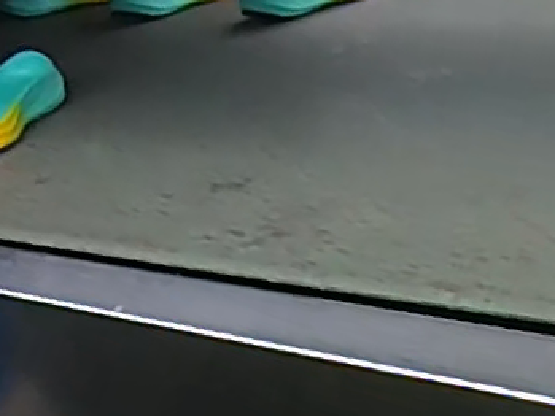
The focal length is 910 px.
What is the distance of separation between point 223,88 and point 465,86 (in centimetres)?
21.4

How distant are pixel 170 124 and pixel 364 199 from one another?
0.789ft

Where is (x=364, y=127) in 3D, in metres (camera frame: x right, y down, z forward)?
(0.062, -0.057, 0.647)

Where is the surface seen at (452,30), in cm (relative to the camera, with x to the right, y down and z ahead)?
(16.8, -17.1, 86.9)

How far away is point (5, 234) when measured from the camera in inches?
22.77

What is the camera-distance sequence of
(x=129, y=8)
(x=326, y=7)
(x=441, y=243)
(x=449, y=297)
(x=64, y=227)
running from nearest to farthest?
(x=449, y=297) → (x=441, y=243) → (x=64, y=227) → (x=326, y=7) → (x=129, y=8)

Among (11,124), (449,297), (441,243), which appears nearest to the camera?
(449,297)

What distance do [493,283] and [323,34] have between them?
1.831ft

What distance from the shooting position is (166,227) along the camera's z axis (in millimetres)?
542

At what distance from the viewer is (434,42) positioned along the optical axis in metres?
0.839

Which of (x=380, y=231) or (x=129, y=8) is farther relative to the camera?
(x=129, y=8)

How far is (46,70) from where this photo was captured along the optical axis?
0.841m

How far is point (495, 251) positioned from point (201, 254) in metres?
0.159

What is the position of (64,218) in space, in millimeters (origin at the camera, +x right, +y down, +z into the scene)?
(-131, 6, 581)

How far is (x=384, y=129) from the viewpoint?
0.639m

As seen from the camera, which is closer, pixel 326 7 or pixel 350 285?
pixel 350 285

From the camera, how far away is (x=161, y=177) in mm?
618

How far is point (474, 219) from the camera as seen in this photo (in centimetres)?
48.1

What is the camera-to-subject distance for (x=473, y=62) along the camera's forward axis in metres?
0.766

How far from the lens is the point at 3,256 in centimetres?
53.7

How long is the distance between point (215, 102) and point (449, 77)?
0.634 feet

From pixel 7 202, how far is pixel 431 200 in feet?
0.946

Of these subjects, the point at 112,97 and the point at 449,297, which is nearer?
the point at 449,297
